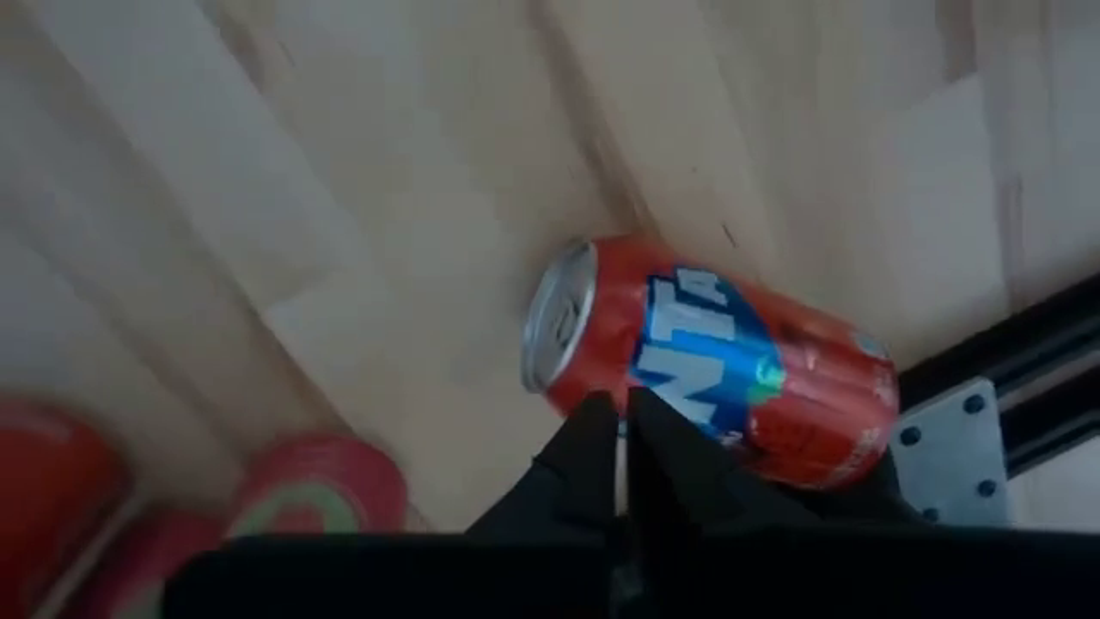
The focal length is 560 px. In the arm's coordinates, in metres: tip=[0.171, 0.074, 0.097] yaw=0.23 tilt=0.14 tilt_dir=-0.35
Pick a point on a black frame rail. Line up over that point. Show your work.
Black frame rail: at (1042, 423)
Where the gripper would land: (570, 291)
Error right in the image ≈ 0.227 m
Error up in the image ≈ -0.093 m
Image right, in the arm's axes = (cos(yaw), sin(yaw)) = (cos(0.23), sin(0.23)) = (0.974, 0.228)
Image up, in the arm's axes = (-sin(yaw), cos(yaw)) = (-0.228, 0.974)
Move = error right * image right + error up * image up = 0.227 * (0.974, 0.228) + (-0.093) * (-0.228, 0.974) = (0.242, -0.039) m
New position = tip + move = (0.171, 0.074) + (0.242, -0.039) = (0.413, 0.035) m
Distance to move = sqrt(0.242^2 + (-0.039)^2) = 0.245 m
Lined up before moving (within 0.02 m)? 0.245 >= 0.02, so no
